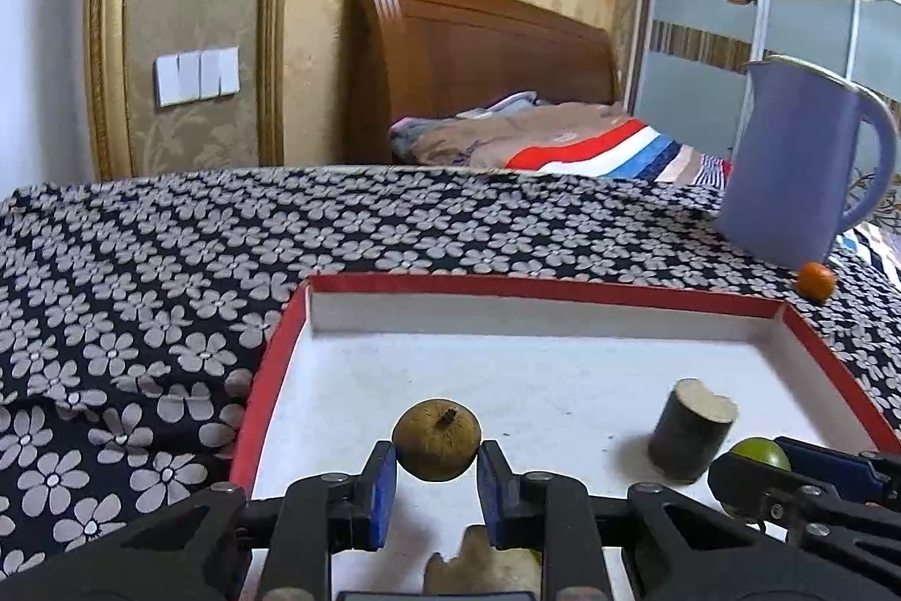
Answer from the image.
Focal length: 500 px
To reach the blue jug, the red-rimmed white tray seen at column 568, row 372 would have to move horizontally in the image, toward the right.
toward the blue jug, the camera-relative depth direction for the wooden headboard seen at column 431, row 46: closer
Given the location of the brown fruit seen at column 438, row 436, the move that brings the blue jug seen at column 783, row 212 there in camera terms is 15.1 inches left, 6.5 inches down and 11.4 inches back.
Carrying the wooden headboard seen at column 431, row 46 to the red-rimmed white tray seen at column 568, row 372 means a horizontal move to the right in the frame.
